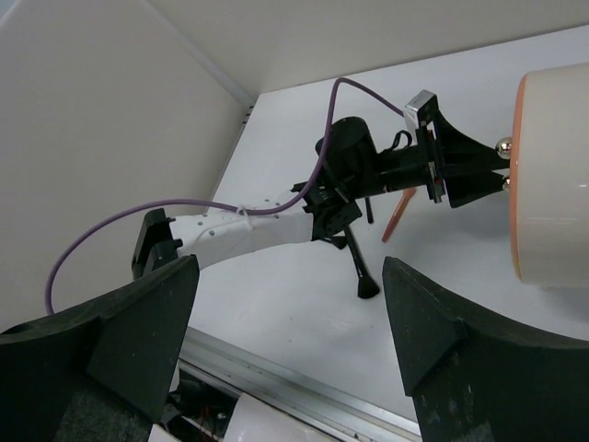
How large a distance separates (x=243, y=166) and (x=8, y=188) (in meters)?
0.511

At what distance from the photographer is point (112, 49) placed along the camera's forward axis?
83.4 cm

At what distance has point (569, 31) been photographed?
24.61 inches

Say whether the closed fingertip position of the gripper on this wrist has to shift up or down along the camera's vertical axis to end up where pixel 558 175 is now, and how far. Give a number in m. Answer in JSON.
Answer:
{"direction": "up", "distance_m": 0.056}

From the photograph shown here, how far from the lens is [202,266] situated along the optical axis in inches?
17.66

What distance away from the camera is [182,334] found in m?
0.129

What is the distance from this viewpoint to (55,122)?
754 millimetres

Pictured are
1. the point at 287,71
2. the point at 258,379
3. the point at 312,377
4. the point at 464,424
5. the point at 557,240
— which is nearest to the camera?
the point at 464,424

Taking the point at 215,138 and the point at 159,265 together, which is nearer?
the point at 159,265

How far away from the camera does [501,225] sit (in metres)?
0.546

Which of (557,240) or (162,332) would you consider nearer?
(162,332)

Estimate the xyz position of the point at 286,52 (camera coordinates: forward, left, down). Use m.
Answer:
(0.906, 0.040, -0.419)

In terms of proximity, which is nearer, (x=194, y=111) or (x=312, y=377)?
(x=312, y=377)

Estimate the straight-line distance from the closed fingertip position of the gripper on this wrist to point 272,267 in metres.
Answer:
0.625

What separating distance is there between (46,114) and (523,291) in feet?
3.038

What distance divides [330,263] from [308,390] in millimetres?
224

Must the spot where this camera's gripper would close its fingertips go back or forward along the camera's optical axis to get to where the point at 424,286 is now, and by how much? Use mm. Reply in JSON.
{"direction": "back", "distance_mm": 43}

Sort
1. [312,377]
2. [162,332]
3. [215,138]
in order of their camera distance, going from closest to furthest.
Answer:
[162,332] → [312,377] → [215,138]

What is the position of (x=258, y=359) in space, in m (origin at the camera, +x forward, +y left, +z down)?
(0.685, 0.085, 0.268)

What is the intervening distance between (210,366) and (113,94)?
2.149ft

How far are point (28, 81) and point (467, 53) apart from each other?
0.887 metres

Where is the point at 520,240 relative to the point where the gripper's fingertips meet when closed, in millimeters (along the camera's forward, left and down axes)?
(189, -212, 2)

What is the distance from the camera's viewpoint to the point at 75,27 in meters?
0.774

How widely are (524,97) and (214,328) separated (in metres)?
0.694

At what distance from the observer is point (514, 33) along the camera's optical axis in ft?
2.207

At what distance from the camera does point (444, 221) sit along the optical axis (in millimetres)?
599

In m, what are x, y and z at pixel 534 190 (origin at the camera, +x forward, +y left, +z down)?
(0.316, -0.205, -0.025)
